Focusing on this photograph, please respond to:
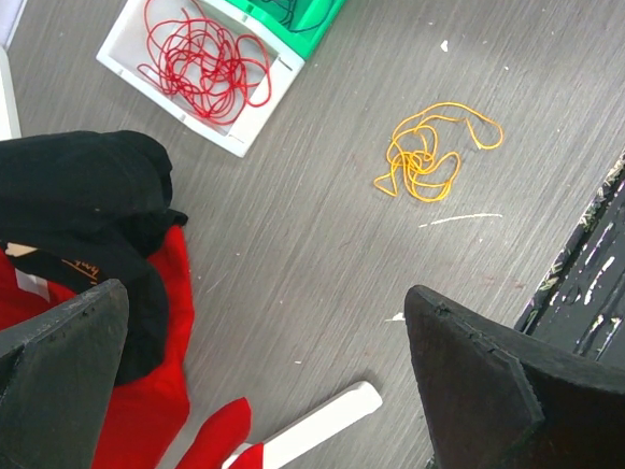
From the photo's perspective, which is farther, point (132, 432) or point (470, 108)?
point (470, 108)

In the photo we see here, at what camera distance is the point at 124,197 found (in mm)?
279

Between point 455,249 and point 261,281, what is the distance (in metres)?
0.210

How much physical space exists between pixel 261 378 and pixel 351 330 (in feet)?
0.390

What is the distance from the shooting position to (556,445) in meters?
0.073

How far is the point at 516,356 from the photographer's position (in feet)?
0.287

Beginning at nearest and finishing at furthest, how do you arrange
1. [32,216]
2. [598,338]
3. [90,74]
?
[32,216] → [598,338] → [90,74]

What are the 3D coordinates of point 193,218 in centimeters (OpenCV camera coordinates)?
(-14.2, -1.9, 54.0)

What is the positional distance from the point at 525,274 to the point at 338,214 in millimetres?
194

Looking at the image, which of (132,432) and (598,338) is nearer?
(132,432)

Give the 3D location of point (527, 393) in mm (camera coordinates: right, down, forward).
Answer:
(36, 26, 80)

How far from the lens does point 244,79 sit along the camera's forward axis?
0.507 meters

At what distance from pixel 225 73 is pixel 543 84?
0.326m

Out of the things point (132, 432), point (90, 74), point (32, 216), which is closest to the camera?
point (32, 216)

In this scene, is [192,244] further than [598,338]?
Yes

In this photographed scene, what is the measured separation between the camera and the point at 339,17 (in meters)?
0.498

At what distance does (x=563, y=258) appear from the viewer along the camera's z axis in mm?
467

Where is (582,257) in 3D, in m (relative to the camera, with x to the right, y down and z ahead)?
(0.255, 0.022, 0.464)

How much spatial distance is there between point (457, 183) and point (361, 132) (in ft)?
0.363

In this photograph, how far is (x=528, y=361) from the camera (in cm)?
8.5

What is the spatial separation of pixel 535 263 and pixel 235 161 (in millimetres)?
329

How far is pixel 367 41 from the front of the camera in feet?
1.620

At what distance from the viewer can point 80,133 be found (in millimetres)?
262
